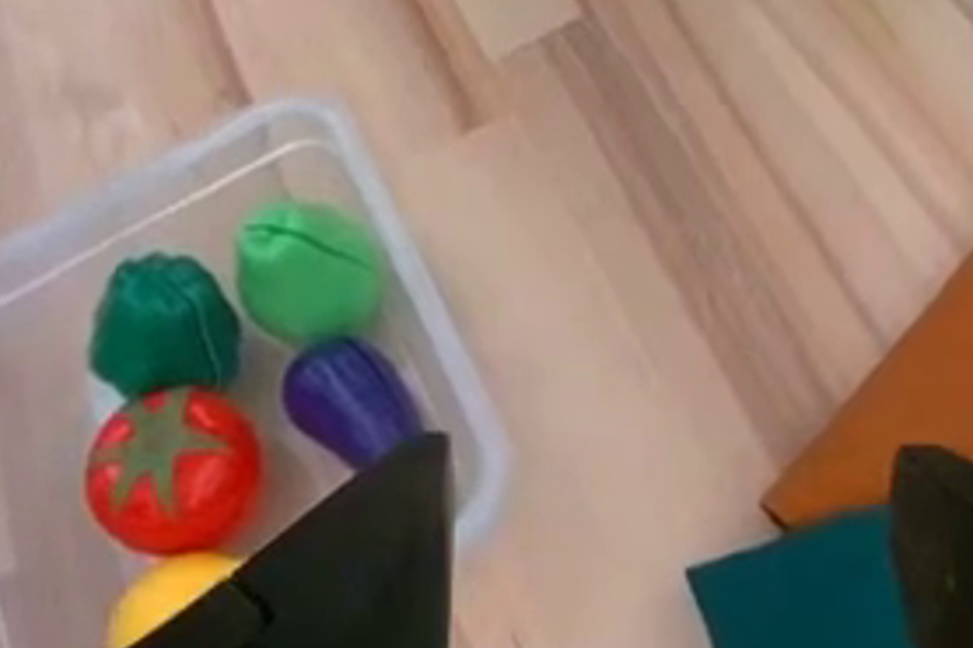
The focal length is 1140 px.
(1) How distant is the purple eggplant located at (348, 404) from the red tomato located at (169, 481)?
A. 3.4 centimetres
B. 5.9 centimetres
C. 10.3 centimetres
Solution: B. 5.9 centimetres
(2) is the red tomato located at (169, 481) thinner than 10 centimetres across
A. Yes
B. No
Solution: A. Yes
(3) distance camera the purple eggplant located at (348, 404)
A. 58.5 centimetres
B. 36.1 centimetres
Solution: B. 36.1 centimetres
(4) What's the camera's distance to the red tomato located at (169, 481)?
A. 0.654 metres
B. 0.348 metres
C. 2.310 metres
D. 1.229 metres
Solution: B. 0.348 metres
